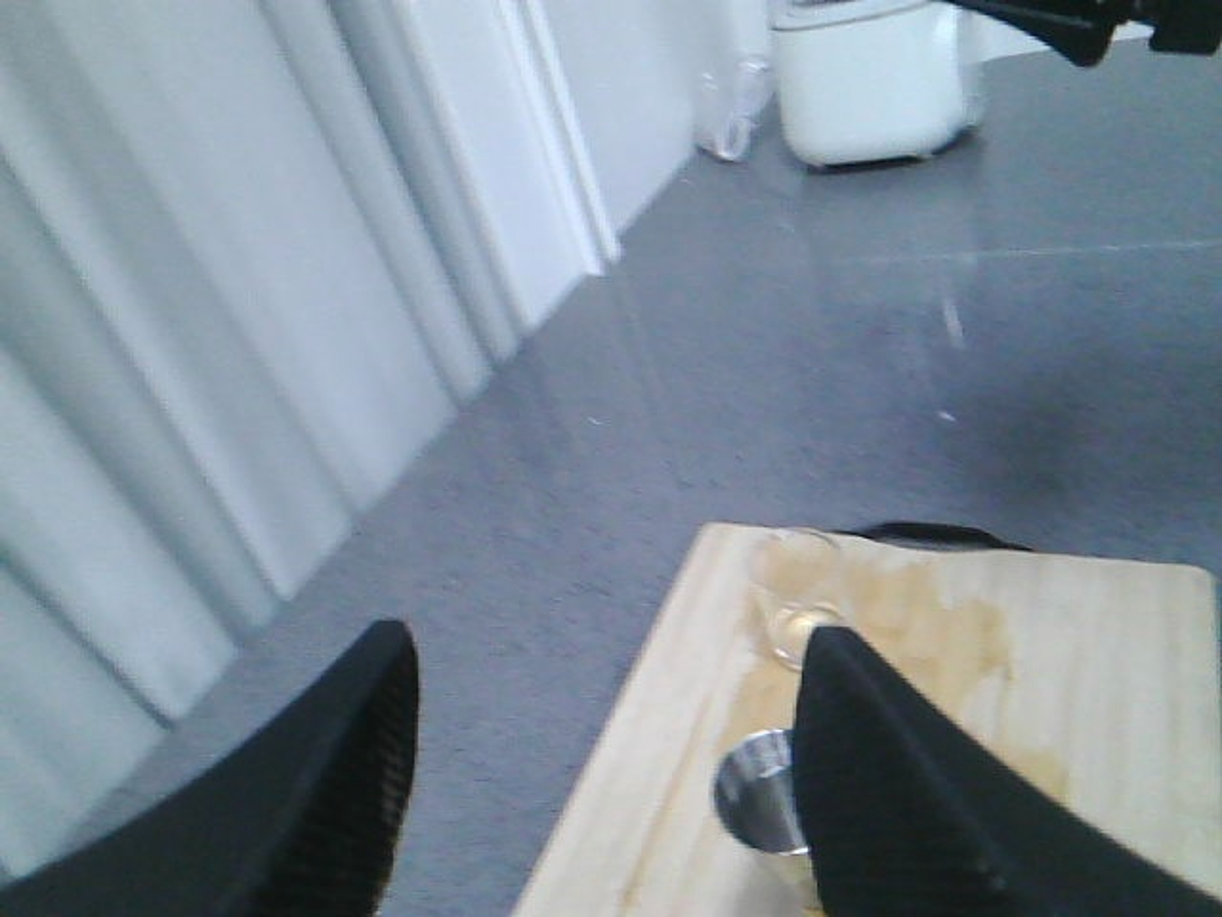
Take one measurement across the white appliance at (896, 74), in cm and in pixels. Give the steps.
True size ≈ 21.7 cm
Opposite edges: (777, 85), (979, 67)
Apparent size = √((979 - 777)² + (85 - 67)²) = 203 px
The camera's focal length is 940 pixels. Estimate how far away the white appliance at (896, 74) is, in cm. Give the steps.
Distance from the camera = focal length · true size / apparent size = 940 · 21.7 / 203 = 100.5 cm
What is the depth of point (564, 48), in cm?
100.8
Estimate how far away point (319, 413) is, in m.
0.744
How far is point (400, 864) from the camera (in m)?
0.484
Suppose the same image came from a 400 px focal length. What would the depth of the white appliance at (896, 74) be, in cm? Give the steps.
Distance from the camera = focal length · true size / apparent size = 400 · 21.7 / 203 = 42.8 cm
